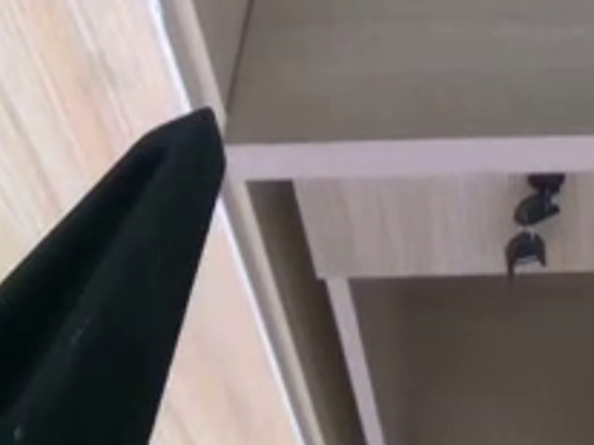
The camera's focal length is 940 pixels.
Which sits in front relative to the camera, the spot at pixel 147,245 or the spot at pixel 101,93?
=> It looks like the spot at pixel 147,245 is nearer.
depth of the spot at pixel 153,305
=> About 11.5 centimeters from the camera.
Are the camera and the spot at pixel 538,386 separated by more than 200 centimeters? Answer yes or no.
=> No.
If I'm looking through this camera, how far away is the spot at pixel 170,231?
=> Close to 11.9 centimeters.
